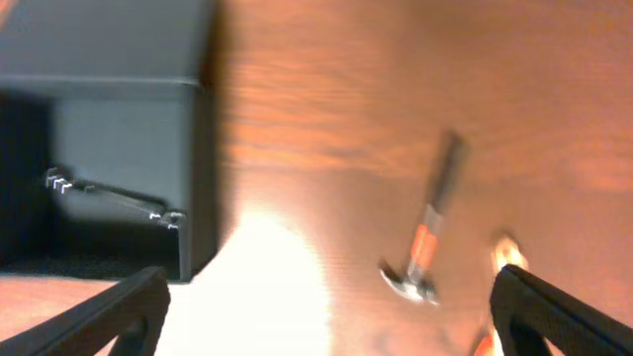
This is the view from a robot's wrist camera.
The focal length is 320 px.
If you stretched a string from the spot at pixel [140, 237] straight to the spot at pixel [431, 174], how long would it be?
34.1 cm
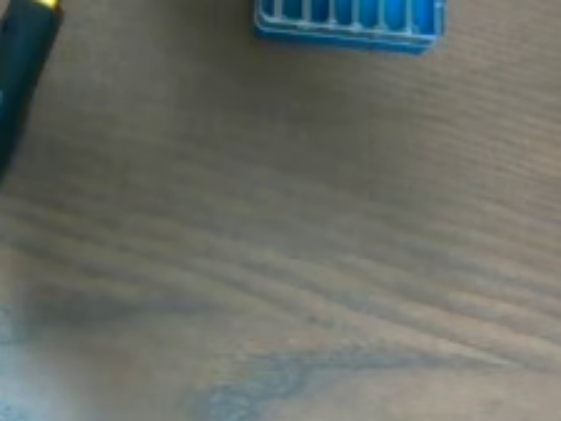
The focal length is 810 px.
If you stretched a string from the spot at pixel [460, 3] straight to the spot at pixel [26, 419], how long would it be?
22.0 cm
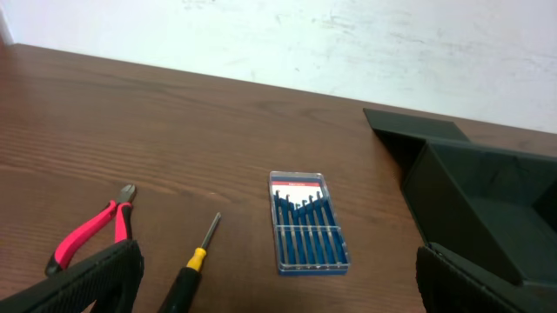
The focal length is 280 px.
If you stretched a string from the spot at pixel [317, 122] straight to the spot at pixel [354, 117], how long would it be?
8.4 cm
